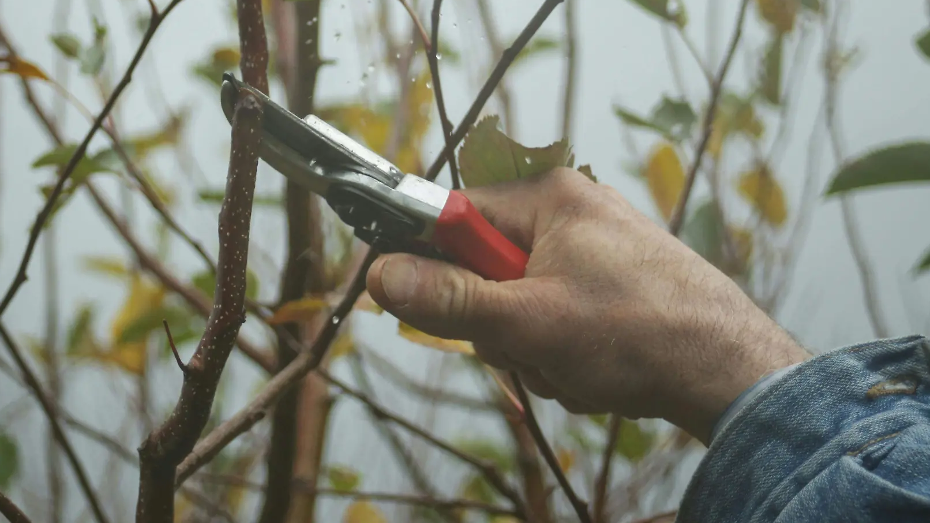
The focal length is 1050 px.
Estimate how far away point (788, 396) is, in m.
0.418
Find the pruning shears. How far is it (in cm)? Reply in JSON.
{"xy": [378, 193], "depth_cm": 38.9}
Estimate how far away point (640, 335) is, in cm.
41.9
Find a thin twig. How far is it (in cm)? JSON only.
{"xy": [436, 75], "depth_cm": 40.7}
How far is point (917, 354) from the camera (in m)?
0.439
